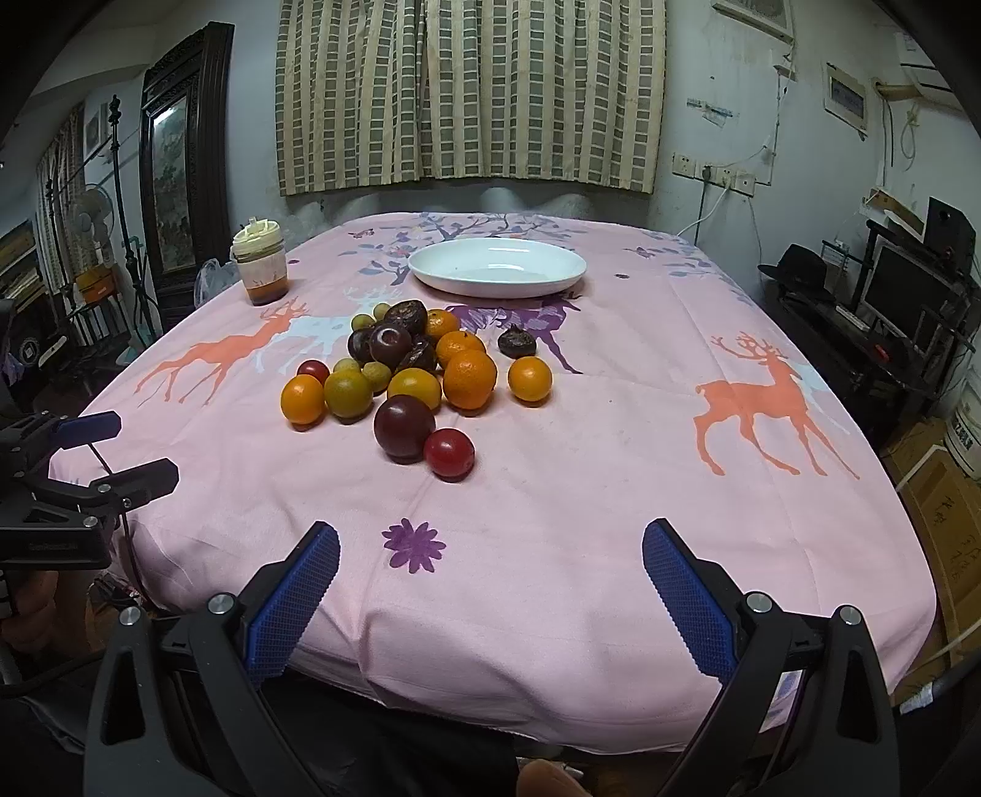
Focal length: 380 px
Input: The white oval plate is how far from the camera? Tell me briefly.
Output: Its depth is about 55.4 centimeters.
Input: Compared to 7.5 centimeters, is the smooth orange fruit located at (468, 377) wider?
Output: Nope.
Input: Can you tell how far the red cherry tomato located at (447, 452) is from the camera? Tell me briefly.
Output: 22.7 centimeters.
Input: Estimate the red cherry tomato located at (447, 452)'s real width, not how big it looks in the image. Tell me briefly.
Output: About 3.2 centimeters across.
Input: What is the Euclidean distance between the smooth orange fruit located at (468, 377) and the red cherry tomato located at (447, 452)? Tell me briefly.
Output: Roughly 6.6 centimeters in a straight line.
